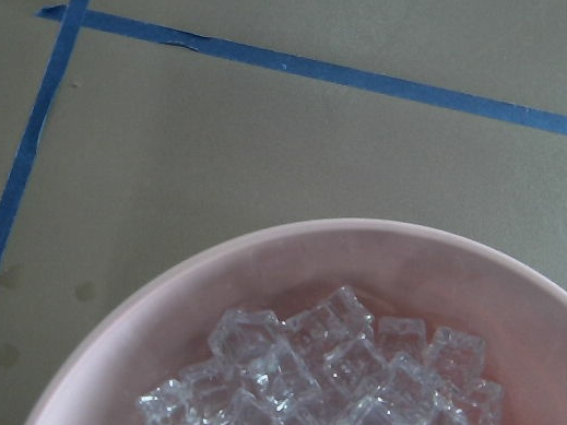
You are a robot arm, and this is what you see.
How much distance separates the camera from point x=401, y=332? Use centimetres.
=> 20.1
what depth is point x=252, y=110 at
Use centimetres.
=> 26.0
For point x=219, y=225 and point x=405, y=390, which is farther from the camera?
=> point x=219, y=225
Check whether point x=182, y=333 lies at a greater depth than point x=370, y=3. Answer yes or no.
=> no
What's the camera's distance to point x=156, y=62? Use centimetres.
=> 26.3
